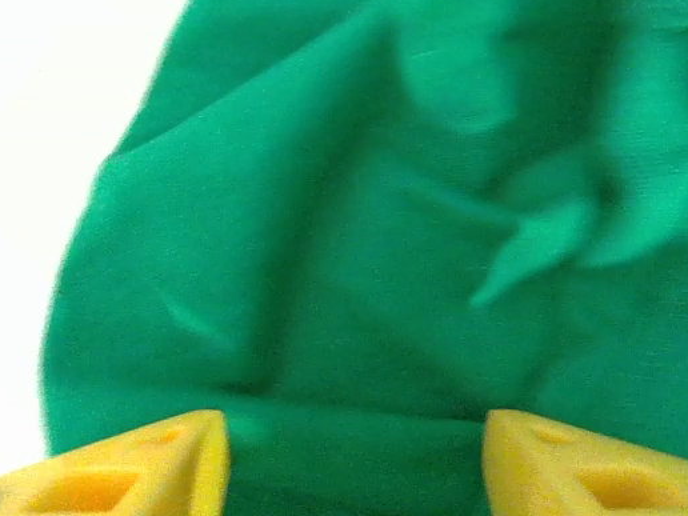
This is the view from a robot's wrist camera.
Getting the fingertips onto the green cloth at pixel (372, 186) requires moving 0.003 m to the right, 0.040 m up and 0.021 m forward.
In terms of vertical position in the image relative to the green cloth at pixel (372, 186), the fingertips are further down.
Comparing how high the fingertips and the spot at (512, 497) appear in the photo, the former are higher.
